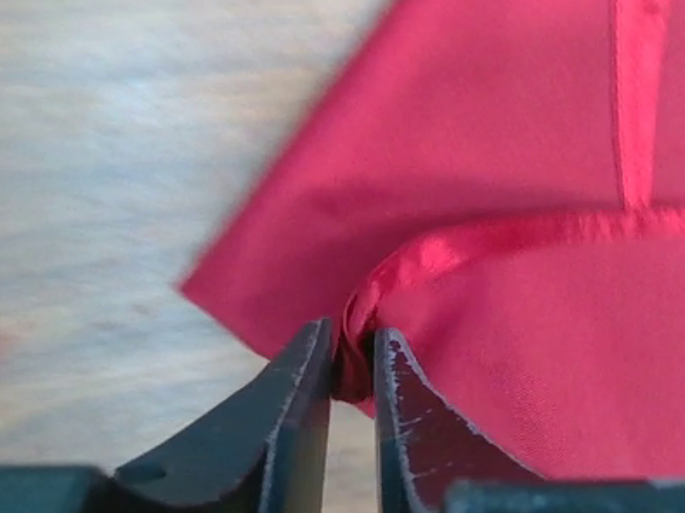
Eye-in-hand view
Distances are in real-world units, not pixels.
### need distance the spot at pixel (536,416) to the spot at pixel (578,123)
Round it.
9 cm

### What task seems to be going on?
Folding or unfolding a cloth

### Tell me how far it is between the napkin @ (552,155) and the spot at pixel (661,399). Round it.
9 cm

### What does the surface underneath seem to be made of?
Wood, or something with a wood-grain look

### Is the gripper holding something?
Yes, its jaws are pinching the edge of some red cloth.

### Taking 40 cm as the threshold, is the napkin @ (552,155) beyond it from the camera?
No

